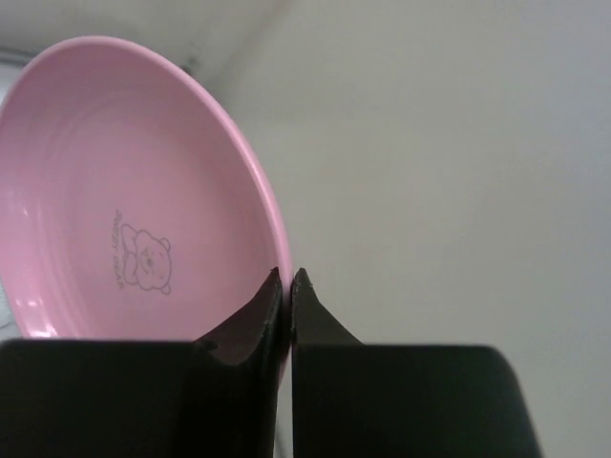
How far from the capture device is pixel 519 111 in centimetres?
32.5

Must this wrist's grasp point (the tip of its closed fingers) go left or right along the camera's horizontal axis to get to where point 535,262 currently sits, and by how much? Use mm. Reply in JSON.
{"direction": "right", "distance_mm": 209}

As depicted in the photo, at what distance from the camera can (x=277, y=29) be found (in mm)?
539

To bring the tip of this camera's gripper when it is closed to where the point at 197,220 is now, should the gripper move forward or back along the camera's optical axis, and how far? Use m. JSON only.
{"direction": "forward", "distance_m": 0.024}

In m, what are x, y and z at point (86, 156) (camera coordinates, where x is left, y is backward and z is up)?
(0.116, -0.196, 0.041)

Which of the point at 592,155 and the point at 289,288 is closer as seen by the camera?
the point at 289,288

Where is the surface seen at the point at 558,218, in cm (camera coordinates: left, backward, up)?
(-21.3, -31.2, 1.3)

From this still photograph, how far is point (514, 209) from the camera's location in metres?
0.336

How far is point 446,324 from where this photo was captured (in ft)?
1.295

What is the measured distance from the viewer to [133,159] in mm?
184

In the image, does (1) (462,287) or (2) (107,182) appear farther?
(1) (462,287)

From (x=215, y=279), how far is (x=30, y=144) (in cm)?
12.7

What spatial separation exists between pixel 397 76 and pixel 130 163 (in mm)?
325

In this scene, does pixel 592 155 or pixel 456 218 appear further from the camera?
pixel 456 218

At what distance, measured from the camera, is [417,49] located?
38.9 cm

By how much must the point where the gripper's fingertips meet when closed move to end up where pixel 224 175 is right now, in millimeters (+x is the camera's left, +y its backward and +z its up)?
(28, -9, 42)

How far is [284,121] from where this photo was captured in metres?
0.555

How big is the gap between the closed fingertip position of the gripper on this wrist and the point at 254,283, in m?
0.021

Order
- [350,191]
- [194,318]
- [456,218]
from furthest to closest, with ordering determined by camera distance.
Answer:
[350,191], [456,218], [194,318]

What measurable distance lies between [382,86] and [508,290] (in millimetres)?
256

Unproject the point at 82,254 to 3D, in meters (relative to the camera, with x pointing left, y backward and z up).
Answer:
(0.128, -0.213, -0.011)

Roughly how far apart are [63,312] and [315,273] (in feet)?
1.167

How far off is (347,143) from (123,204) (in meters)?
0.329

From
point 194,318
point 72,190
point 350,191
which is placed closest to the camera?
point 194,318

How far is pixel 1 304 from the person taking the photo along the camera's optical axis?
15.47 inches

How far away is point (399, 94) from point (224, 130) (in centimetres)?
33.3

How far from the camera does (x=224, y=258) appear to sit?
0.169 metres
